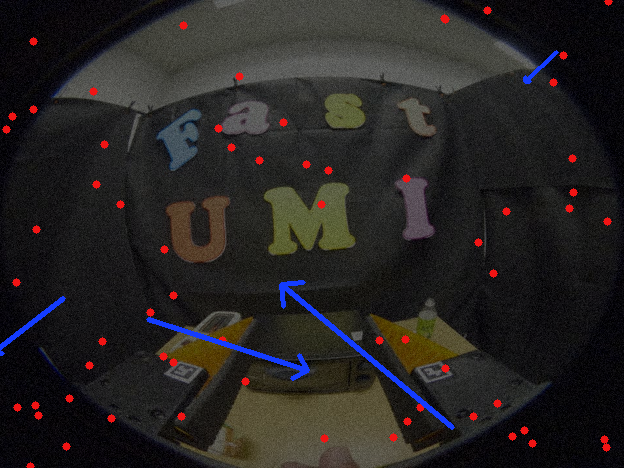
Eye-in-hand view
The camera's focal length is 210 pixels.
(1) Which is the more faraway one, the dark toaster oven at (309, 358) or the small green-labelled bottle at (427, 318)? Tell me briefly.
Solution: The small green-labelled bottle.
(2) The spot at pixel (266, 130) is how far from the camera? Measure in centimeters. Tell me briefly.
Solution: It's about 82.9 cm away.
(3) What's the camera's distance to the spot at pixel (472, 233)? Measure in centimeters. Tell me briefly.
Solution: Looks like 82.6 cm.
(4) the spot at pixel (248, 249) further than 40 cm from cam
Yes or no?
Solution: yes
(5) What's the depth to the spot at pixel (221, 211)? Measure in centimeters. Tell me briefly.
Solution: 79.8 cm from the camera.
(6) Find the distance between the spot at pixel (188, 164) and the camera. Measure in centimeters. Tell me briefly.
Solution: 79.7 cm from the camera.
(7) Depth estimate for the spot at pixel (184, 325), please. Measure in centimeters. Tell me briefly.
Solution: Roughly 75.8 cm.
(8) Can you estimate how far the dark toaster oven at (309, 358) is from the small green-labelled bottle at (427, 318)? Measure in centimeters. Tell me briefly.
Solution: The distance is about 38.4 cm.
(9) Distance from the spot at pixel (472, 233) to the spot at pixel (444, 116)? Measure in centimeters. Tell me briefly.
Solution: Roughly 79.1 cm in a straight line.
